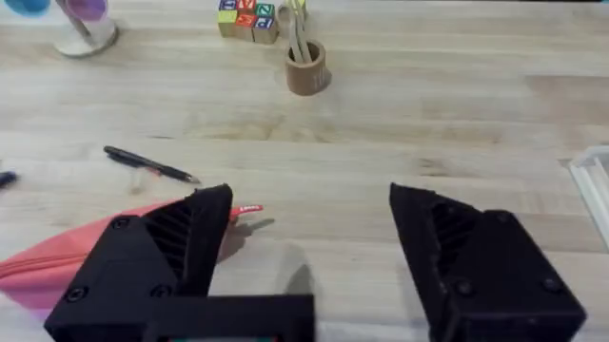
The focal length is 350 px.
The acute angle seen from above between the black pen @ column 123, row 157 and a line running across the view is 20°.
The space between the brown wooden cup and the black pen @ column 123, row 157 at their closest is 7.2 inches.
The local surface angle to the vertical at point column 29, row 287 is 20°.
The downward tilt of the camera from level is 61°.
